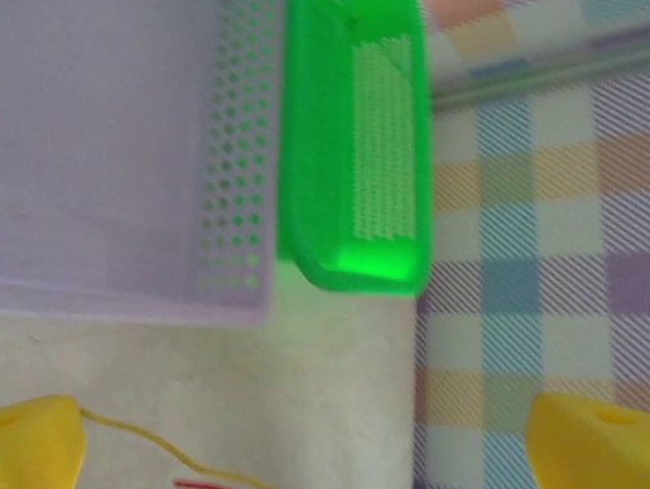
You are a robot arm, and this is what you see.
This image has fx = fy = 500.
(1) What's the length of the vector from the spot at (492, 123) to the spot at (526, 113)? (Unit: inches)
Solution: 2.2
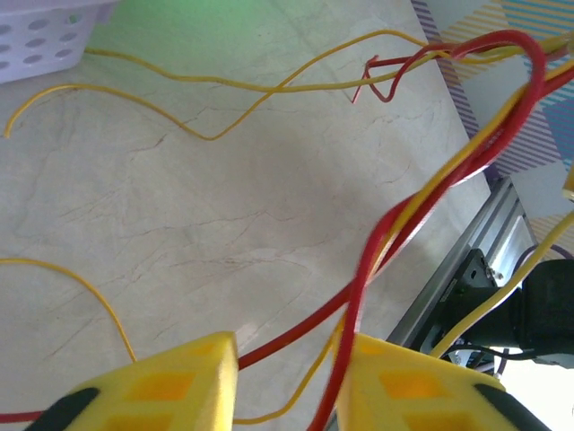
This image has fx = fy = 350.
(2) What's the length of the vector from the spot at (218, 271) to the spot at (40, 279)? (Unit: inches)
Solution: 3.9
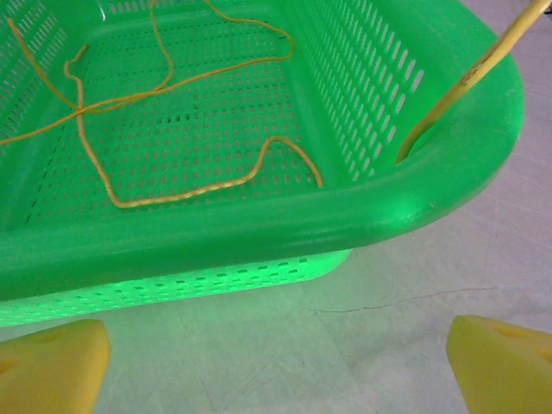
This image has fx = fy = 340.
(3) What's the length of the vector from the spot at (537, 70) to the spot at (155, 145)? (Unit: inches)
Solution: 11.3
